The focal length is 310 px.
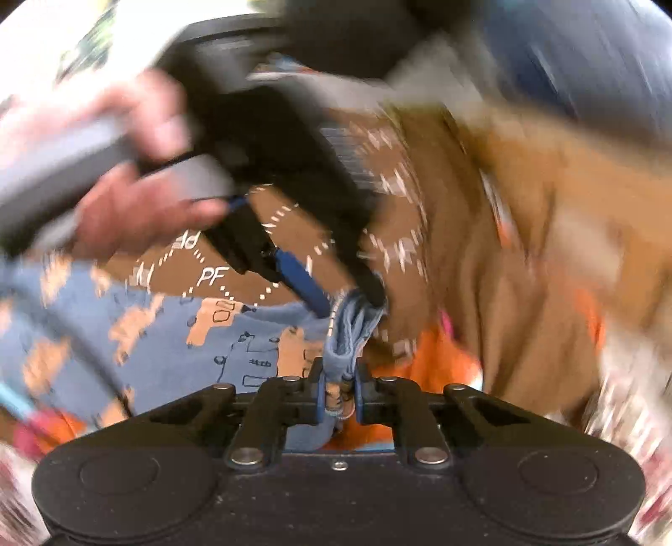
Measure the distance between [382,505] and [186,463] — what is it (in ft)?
0.122

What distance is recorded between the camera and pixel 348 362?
0.123 metres

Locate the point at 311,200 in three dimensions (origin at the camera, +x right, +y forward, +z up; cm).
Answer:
(-1.5, 15.7, 4.6)

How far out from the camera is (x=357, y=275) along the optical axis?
179 mm

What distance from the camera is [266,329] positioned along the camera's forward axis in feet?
0.784

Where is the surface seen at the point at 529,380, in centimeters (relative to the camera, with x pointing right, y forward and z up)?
(9.1, 12.7, -4.3)

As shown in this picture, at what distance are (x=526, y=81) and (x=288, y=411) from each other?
39.3cm

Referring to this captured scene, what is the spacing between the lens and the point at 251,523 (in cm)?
3.8

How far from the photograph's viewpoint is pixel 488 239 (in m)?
0.255

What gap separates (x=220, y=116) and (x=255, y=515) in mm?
151

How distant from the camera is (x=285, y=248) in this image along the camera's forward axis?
32.0 cm

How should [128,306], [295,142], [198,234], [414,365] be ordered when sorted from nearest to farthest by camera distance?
[295,142] → [414,365] → [128,306] → [198,234]

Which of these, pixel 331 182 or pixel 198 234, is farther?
pixel 198 234

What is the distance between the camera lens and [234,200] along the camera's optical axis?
0.162m

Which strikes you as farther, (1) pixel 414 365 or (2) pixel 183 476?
(1) pixel 414 365

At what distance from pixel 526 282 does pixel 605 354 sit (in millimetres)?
67

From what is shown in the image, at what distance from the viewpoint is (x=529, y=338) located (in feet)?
0.452

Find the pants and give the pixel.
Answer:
(353, 331)
